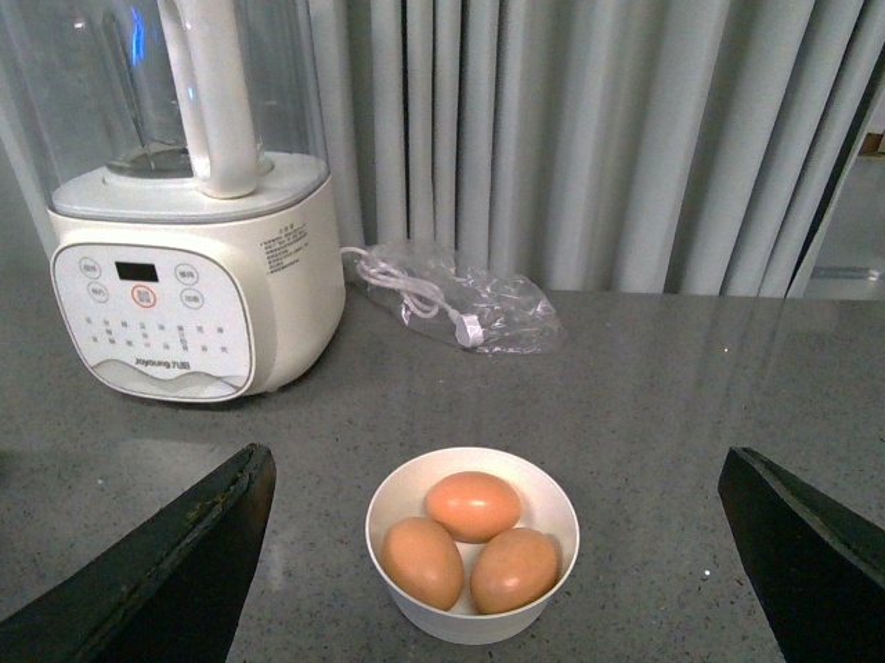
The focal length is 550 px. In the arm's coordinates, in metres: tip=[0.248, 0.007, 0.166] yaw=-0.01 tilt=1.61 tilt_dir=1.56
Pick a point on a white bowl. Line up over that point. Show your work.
White bowl: pixel (472, 623)
Spot straight below the gripper: below the picture
Error right in the picture ≈ 0.002 m
Error up in the picture ≈ 0.091 m
Picture right, in the arm's axes = (cos(yaw), sin(yaw)) = (cos(-0.01), sin(-0.01)) = (1.000, -0.010)
Picture up, in the arm's axes = (-sin(yaw), cos(yaw)) = (0.010, 1.000)
Move = error right × picture right + error up × picture up = 0.002 × (1.000, -0.010) + 0.091 × (0.010, 1.000) = (0.003, 0.091) m
Goal = tip + move = (0.248, 0.007) + (0.003, 0.091) = (0.251, 0.098) m
Length of the move = √(0.003² + 0.091²) = 0.091 m
Already lined up (within 0.02 m)? 0.091 ≥ 0.02, so no
